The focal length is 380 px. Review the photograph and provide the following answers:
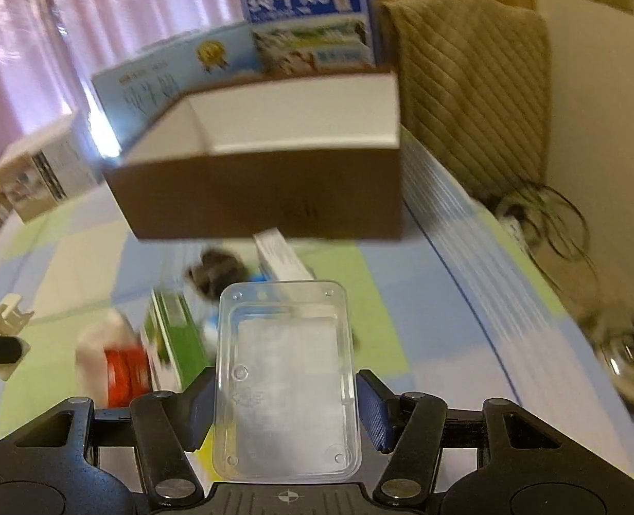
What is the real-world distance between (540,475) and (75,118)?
0.785m

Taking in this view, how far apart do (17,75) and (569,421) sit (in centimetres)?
193.2

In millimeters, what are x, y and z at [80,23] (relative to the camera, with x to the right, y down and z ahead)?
(-902, -955, 1096)

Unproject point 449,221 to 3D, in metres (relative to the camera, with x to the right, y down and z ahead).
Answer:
(0.154, -0.043, 0.428)

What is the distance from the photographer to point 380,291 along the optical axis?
36.8cm

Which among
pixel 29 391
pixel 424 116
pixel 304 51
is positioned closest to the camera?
pixel 29 391

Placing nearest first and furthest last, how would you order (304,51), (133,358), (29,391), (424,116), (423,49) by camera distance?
(133,358), (29,391), (304,51), (423,49), (424,116)

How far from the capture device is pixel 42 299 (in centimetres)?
43.5

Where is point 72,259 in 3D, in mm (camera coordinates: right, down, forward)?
(-360, -2, 488)

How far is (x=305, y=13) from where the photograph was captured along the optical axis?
56.1 cm

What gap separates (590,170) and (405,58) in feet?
1.661

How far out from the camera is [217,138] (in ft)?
2.084

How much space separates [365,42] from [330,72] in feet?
0.380

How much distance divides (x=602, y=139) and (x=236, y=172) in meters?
0.793

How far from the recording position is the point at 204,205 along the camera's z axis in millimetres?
422

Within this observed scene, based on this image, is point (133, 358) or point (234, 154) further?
point (234, 154)

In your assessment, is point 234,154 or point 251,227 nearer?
point 234,154

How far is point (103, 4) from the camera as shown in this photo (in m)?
1.088

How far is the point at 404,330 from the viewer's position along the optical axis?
330mm

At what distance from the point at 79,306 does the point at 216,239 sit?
0.198 m

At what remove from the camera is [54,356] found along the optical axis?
0.358 m

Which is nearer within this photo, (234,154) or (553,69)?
(234,154)

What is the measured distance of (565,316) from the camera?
1.008 ft
